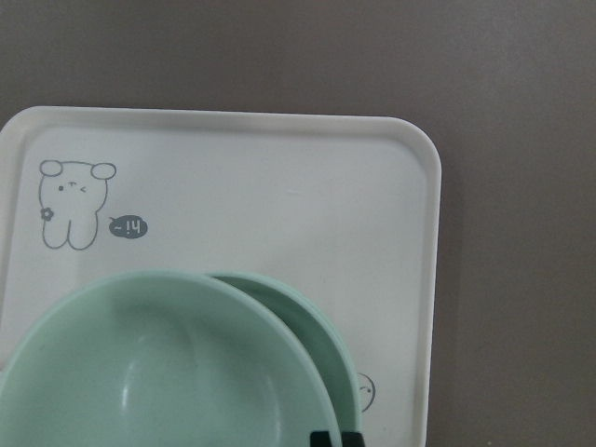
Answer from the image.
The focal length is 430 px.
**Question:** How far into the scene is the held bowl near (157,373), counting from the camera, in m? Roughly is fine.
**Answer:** Depth: 0.21 m.

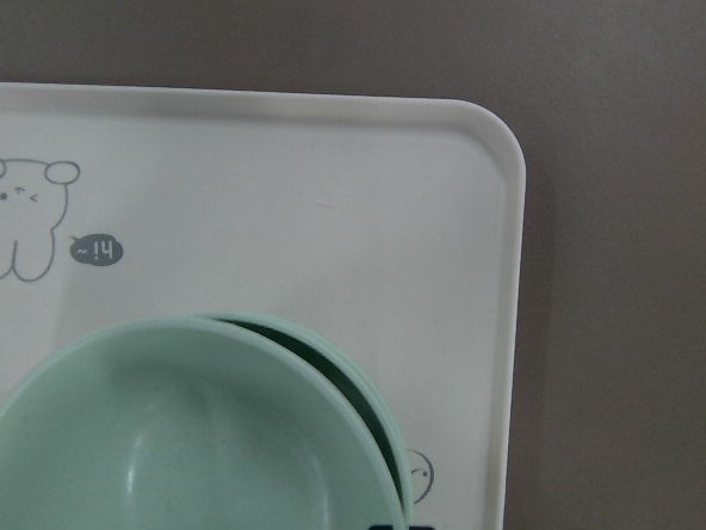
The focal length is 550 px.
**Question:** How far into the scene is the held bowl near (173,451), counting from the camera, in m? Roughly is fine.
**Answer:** Depth: 0.21 m.

